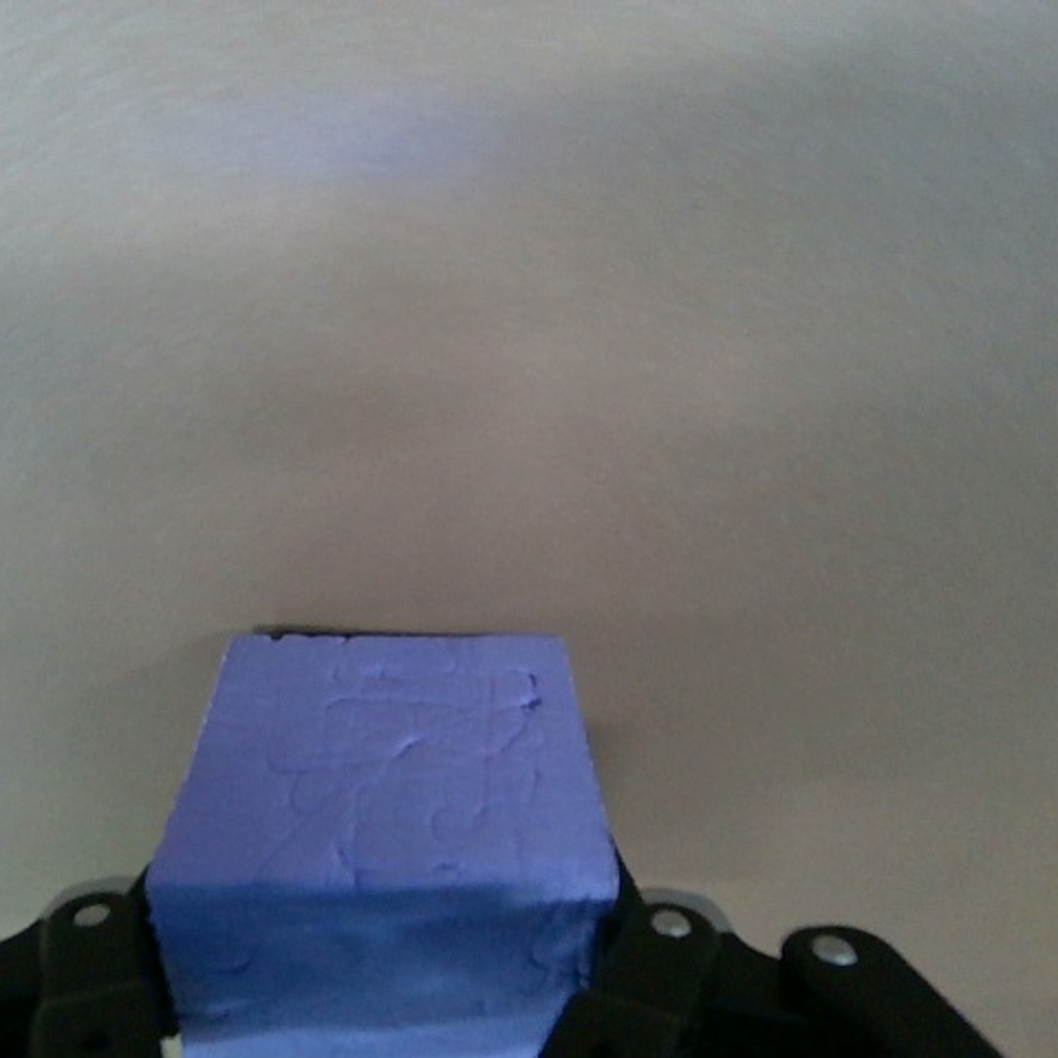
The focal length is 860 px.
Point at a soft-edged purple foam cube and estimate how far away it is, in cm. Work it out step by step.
Location: (384, 876)
Edges: (162, 846), (611, 846)
Size in the image = 611 − 162 = 449 px
Real size ≈ 6.0 cm
Depth = focal length × real size / size in the image = 860 × 6.0 / 449 = 11.5 cm
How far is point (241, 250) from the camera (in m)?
0.13
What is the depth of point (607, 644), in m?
0.16
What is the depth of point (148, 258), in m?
0.13
